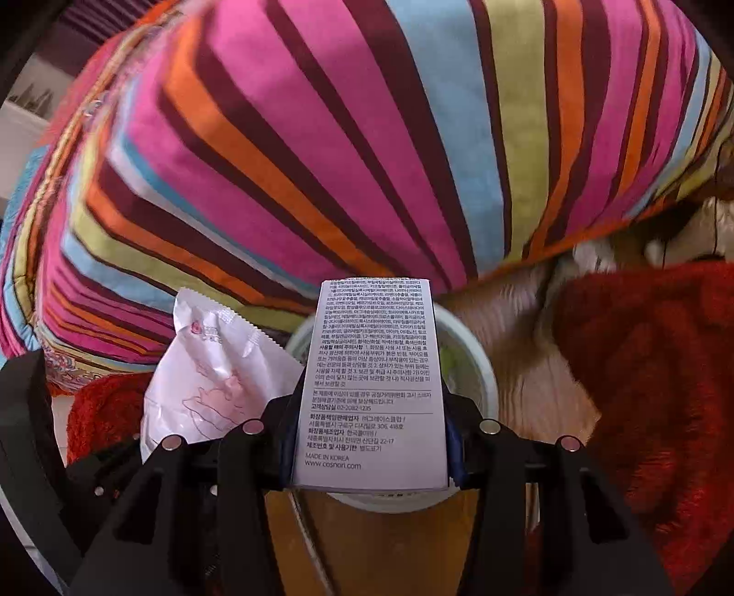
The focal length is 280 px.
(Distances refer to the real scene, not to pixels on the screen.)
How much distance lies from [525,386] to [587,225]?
29.9 centimetres

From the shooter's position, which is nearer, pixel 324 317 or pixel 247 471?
pixel 247 471

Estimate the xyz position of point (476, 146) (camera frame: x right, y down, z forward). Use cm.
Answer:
(5.5, -8.1, 12.3)

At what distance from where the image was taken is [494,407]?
0.231 meters

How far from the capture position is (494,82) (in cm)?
8.6

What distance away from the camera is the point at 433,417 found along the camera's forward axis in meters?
0.083

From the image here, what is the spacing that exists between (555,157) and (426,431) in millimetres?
171

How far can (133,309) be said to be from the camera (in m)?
0.183

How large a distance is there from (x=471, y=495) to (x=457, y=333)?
0.386 metres

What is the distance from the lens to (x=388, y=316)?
10.8 cm

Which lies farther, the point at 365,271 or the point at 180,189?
the point at 365,271

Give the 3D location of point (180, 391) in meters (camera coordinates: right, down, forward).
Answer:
(-0.093, 0.043, 0.109)

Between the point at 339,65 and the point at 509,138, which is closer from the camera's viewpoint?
the point at 339,65

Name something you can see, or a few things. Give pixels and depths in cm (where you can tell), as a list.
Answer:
- white printed carton (374, 381): 9.2 cm
- basket (477, 366): 24.4 cm
- bag (216, 376)

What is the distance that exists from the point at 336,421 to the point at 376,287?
0.190ft

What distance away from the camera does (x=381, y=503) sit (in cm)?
25.7

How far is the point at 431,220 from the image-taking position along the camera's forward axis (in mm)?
176

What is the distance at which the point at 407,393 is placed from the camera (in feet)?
0.291
